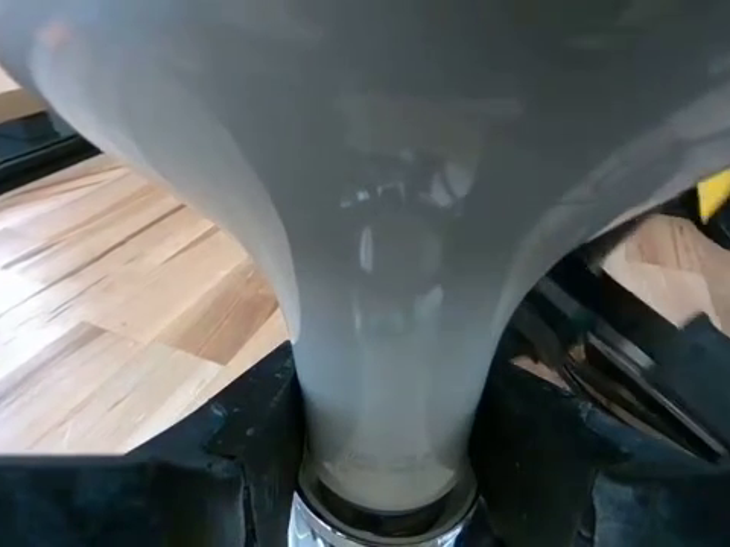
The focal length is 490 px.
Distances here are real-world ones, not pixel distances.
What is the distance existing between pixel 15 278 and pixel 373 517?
262 millimetres

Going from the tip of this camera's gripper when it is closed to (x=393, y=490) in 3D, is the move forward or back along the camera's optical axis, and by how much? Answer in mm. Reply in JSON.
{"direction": "back", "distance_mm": 25}

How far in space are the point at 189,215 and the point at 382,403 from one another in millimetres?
281

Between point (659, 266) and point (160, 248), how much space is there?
0.963 feet

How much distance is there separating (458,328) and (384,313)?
0.01 meters

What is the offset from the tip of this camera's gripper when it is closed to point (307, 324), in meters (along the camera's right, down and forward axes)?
(-0.009, -0.012, -0.036)

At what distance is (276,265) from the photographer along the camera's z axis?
68 mm

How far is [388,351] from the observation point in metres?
0.07

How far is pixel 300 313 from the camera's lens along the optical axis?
0.07 meters

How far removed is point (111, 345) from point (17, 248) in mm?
125

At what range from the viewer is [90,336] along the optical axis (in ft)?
0.72

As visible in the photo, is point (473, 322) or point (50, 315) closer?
point (473, 322)

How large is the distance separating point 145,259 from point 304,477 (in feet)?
0.73

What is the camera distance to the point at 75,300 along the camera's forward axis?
0.797 ft

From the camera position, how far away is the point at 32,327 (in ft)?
0.73

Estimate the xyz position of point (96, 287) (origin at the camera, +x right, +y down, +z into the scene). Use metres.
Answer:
(-0.144, 0.008, 0.252)

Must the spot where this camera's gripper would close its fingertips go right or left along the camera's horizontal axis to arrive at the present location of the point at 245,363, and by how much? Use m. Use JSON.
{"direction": "left", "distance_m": 0.053}

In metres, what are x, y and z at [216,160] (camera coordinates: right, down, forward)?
(-0.018, -0.013, 0.057)

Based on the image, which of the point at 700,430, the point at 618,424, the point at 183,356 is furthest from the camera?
the point at 183,356

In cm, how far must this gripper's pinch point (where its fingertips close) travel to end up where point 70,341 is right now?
17.6

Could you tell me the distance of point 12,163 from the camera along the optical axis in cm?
35.4

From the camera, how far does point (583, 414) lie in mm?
72

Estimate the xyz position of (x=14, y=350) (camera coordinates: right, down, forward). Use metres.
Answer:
(-0.161, 0.035, 0.211)

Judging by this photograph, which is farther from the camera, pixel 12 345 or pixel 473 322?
pixel 12 345

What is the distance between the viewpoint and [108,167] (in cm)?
38.4

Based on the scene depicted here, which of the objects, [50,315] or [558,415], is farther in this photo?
[50,315]

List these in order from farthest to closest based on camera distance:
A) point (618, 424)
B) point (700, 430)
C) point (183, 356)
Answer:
1. point (183, 356)
2. point (700, 430)
3. point (618, 424)
